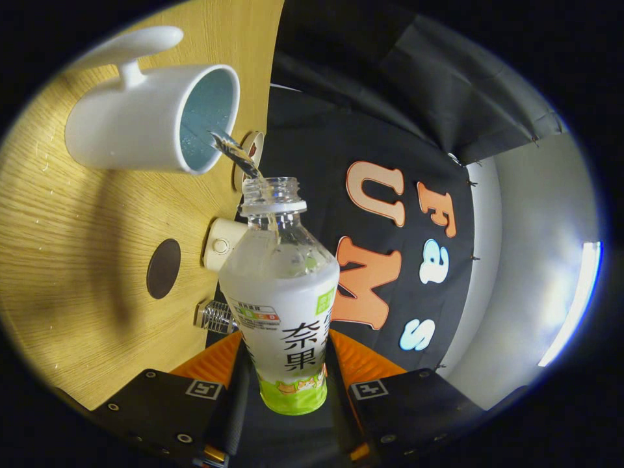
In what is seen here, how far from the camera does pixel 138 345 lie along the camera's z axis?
19.3 cm

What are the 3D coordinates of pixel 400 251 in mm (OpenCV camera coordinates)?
(367, 81, 830)

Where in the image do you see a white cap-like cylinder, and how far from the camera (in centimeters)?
(222, 242), 41.0 centimeters

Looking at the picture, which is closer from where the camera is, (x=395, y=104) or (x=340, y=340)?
(x=340, y=340)

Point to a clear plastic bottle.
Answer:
(284,286)

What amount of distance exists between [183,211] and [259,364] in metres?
0.31

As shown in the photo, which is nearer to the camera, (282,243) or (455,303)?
(282,243)

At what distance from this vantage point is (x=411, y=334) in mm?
800

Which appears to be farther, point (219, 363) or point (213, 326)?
point (213, 326)

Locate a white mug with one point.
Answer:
(147, 120)

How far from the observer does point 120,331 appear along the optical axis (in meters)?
0.15

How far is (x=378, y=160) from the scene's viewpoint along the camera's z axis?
900 mm

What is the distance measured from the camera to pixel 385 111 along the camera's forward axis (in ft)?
2.88

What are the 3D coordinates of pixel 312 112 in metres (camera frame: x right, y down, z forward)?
(0.022, -0.658, 0.851)

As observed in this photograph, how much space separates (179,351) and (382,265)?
2.425 feet

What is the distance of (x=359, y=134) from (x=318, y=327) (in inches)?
40.31

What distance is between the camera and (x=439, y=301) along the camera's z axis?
88.6cm

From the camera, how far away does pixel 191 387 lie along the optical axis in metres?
0.06

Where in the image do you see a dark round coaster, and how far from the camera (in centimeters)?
(163, 268), 27.2 centimeters

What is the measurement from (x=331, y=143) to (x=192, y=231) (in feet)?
2.39

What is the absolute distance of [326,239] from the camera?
745 millimetres

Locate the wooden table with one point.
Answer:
(63, 247)
